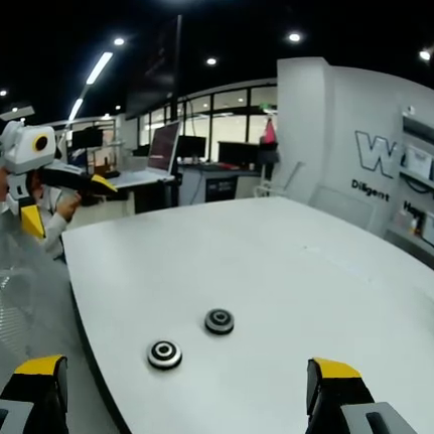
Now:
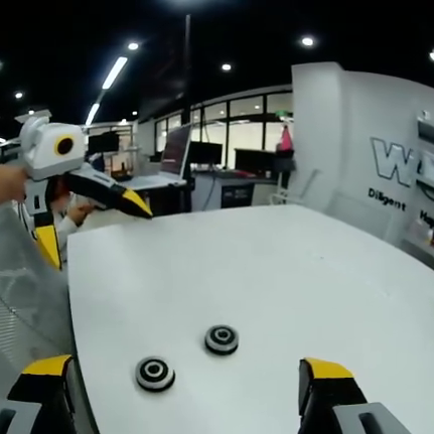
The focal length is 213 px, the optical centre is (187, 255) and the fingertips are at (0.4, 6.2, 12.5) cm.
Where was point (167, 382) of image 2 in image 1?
[175, 361]
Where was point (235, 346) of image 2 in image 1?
[231, 327]
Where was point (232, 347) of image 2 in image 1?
[229, 328]
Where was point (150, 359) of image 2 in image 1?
[159, 341]
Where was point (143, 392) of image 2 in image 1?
[154, 370]
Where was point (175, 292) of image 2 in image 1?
[173, 281]
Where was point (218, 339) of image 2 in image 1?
[216, 321]
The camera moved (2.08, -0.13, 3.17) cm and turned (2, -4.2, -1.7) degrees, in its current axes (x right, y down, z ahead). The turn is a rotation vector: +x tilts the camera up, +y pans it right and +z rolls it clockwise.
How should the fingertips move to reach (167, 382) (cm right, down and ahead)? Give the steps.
Match in image 1: (175, 361)
Lens distortion: too large to triangulate
Depth by eye ≈ 19.3 cm
Right of the camera ≈ -2.1 cm
Down from the camera ≈ 13.3 cm
Offset = (right, down, depth) - fingertips = (-2.1, 13.3, 19.3) - (0.4, 6.2, 12.5) = (-2.5, 7.1, 6.8) cm
Between the fingers? no
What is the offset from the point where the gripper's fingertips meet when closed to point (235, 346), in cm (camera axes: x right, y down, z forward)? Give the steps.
Match in image 1: (231, 327)
Lens distortion: too large to triangulate
Depth by eye ≈ 24.0 cm
Right of the camera ≈ 5.8 cm
Down from the camera ≈ 11.3 cm
Offset = (right, down, depth) - fingertips = (5.8, 11.3, 24.0) - (0.4, 6.2, 12.5) = (5.4, 5.1, 11.5) cm
Between the fingers? no
